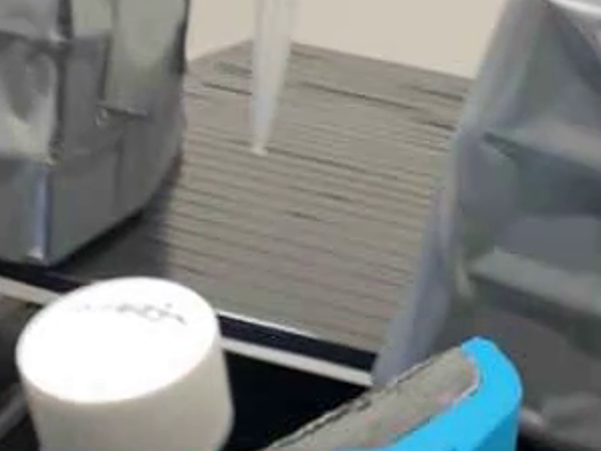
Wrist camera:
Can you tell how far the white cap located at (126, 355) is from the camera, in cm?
17.5 cm.

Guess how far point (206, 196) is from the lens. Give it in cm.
37.8 cm.

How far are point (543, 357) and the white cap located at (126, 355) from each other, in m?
0.108 m.

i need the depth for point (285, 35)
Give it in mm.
213 mm.

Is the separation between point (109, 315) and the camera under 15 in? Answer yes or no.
Yes.

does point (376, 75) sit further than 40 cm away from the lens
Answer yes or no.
Yes.

